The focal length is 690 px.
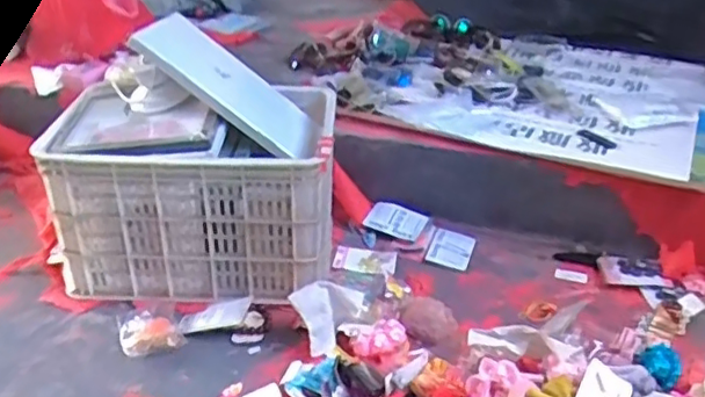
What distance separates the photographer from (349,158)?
163.0 cm

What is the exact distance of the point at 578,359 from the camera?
1113 millimetres

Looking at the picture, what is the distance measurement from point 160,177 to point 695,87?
1.480m

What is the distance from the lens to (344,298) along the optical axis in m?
1.227

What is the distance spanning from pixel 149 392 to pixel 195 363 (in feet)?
0.302

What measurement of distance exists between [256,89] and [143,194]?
0.357m

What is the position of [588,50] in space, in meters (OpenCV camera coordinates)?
(0.740, -0.464, 2.152)

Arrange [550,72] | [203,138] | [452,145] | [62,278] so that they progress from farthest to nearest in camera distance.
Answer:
[550,72] → [452,145] → [62,278] → [203,138]

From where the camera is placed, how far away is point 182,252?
1.279 m

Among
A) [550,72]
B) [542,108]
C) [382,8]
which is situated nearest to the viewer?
[542,108]

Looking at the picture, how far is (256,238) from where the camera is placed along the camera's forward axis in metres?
1.262

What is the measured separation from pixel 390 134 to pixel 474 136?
0.635 ft

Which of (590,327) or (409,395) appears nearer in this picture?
(409,395)

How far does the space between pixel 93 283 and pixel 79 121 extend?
0.312 meters

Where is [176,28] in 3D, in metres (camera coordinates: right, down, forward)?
(-0.331, -0.320, 1.292)

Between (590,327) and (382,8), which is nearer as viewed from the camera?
(590,327)

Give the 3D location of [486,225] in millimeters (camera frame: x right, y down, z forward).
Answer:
(312, 63, 1595)

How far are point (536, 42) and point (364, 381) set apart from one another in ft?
5.276

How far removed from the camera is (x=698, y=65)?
6.314 feet

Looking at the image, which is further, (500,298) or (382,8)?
(382,8)

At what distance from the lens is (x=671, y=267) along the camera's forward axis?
1.391m

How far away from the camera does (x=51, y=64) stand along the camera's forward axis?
6.319 ft

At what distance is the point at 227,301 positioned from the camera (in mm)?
1311
